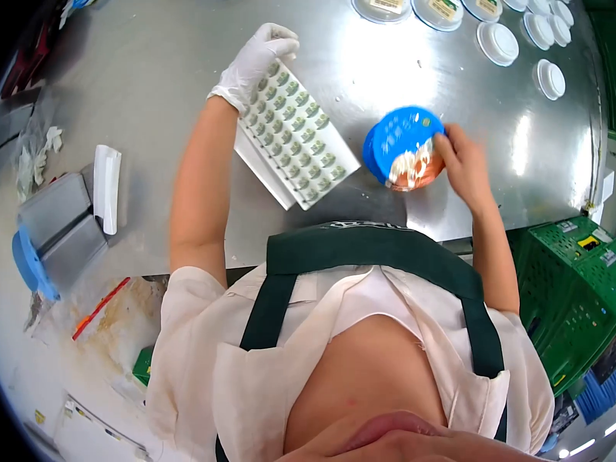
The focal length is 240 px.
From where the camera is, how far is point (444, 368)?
5.30 inches

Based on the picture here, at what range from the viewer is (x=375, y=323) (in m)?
0.174

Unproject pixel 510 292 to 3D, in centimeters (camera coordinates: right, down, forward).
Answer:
(30.4, 9.4, 25.1)

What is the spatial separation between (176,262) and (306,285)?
16.9 centimetres

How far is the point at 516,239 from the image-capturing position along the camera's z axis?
1.707 feet

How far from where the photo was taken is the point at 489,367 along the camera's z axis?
135 mm

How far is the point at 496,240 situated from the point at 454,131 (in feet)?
0.542

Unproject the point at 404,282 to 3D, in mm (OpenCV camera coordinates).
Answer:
(96, 51, 218)

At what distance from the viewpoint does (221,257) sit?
1.066 feet

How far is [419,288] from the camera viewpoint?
213 millimetres

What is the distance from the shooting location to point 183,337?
17.1cm

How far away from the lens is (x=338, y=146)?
282 mm

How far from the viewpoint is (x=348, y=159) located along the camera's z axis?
0.284 m

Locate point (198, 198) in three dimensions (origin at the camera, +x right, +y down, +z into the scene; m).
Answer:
(-0.131, -0.038, 0.259)
